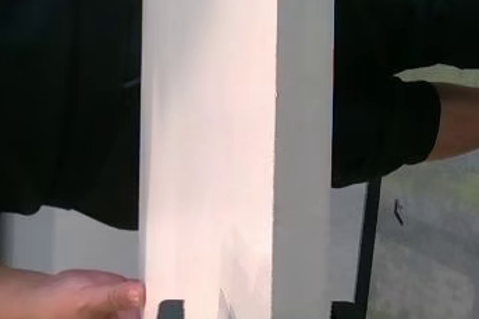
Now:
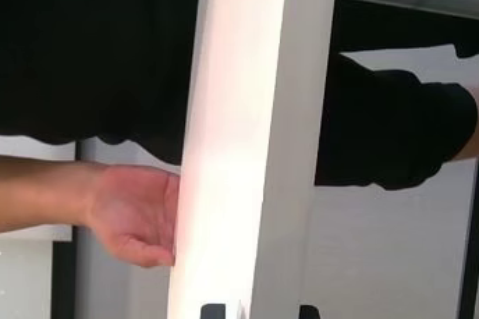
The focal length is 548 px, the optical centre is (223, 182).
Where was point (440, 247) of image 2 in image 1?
[343, 200]
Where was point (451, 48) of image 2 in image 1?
hidden
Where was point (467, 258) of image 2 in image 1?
[366, 210]
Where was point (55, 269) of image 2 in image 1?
out of view
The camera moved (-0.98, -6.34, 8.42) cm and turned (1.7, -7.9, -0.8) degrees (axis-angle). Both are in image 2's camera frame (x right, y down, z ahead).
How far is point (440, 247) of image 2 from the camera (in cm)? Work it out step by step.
Same point in image 1: (343, 200)
Lens distortion: small
Without the rotation = (343, 200) rotated by (-1.7, 7.9, 0.8) degrees = (425, 220)
Parallax in y = 220 - 247 = -27 px
Pixels from centre = 220 - 182 = 38 px
Depth = (focal length · move down - pixels from centre · move ahead) / parallax = (548 · (-6.34) - 38 · 8.42) / (-27) = (-3474.32 - 319.96) / (-27) = -3794.28 / (-27) = 140.5 cm
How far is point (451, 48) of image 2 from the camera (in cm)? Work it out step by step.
Same point in image 1: hidden, so can't triangulate
Depth by eye ≈ 130.6 cm
